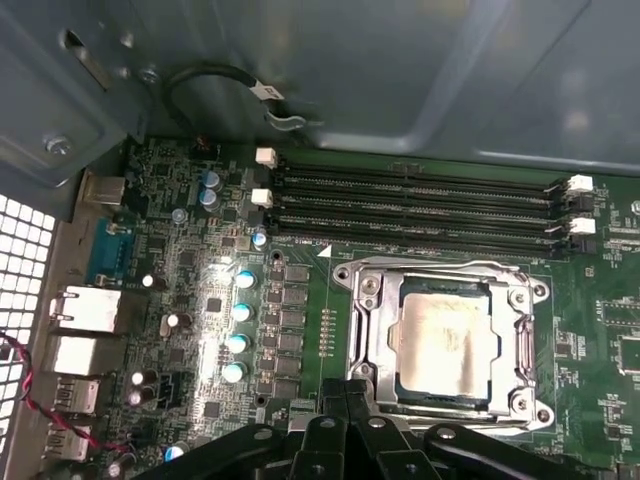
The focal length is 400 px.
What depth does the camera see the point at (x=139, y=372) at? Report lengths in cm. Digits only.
16.8
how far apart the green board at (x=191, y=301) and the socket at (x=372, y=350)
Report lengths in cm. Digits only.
8.6
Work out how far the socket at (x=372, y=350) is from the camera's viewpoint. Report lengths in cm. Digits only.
17.6
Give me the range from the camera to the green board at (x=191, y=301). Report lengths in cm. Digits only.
18.6
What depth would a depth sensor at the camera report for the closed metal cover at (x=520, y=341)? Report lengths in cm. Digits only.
17.8
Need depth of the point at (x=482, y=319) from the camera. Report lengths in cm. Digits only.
17.7
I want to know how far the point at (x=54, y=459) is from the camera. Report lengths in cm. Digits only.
16.0
